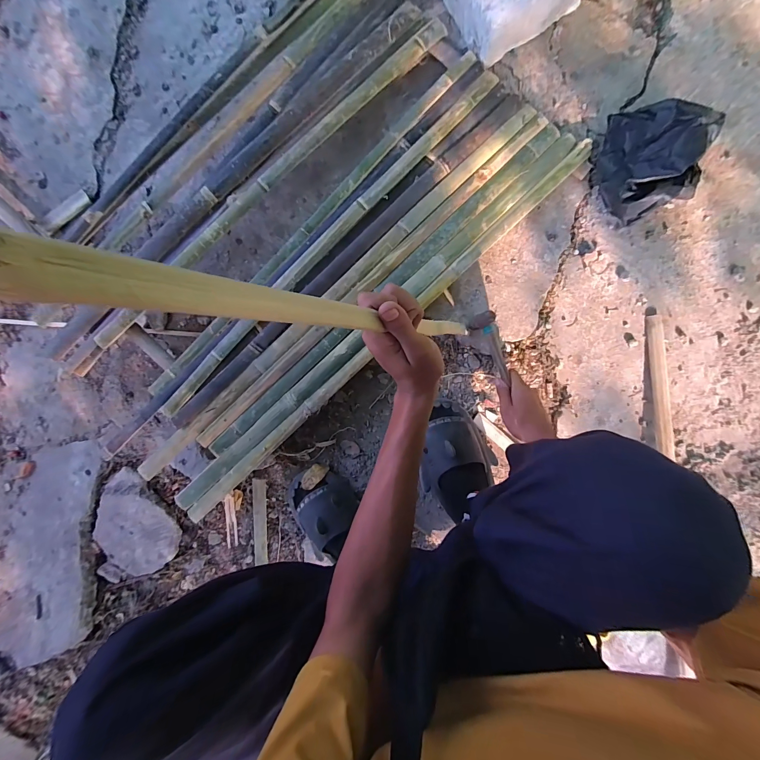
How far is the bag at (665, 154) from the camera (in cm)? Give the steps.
Opposite edges: (676, 98), (622, 225)
True span ≈ 23.5 cm
Span in pixels = sqrt((676 - 622)^2 + (225 - 98)^2) = 138 px
Focal length ≈ 340 px
Distance = focal length * true span / span in pixels = 340 * 23.5 / 138 = 57.9 cm
